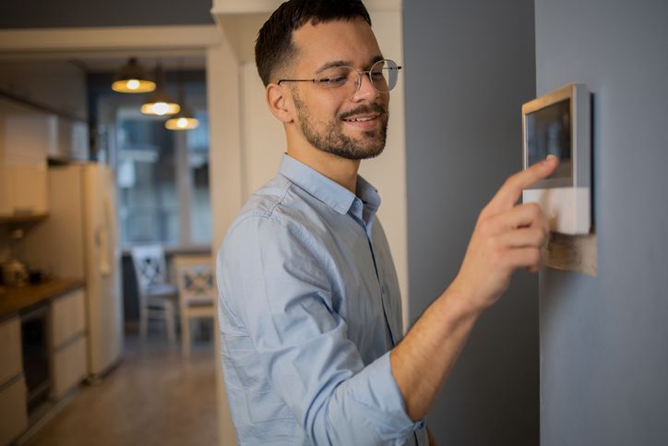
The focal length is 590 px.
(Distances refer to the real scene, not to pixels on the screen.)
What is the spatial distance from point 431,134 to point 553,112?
1432 mm

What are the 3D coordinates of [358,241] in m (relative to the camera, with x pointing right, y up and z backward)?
(0.05, -0.04, -1.13)

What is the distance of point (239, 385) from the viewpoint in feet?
3.42

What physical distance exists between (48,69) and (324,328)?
18.4ft

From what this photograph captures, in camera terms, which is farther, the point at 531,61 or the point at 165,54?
the point at 165,54

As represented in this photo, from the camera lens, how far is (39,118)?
521cm

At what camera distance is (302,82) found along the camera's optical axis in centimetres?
110

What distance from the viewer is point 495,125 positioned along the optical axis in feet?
6.94

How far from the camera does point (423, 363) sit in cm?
74

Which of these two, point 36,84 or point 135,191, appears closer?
point 36,84

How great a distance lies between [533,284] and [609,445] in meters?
1.49

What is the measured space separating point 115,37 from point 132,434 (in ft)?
8.82

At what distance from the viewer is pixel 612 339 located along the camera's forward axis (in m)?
0.65

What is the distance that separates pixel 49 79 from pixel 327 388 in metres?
5.64

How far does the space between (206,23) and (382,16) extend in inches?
55.9

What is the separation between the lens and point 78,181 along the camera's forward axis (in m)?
5.36

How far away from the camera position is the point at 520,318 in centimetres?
211

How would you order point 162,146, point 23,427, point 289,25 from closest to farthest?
1. point 289,25
2. point 23,427
3. point 162,146

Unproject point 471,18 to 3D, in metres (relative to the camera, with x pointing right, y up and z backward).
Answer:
(0.48, 0.72, -2.09)

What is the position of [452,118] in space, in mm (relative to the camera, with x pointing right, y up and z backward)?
(423, 372, -2113)

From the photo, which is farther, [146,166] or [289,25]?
[146,166]

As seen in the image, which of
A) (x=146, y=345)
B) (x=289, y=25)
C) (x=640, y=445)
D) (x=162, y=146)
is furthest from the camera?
(x=162, y=146)

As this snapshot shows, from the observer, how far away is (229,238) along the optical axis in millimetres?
948
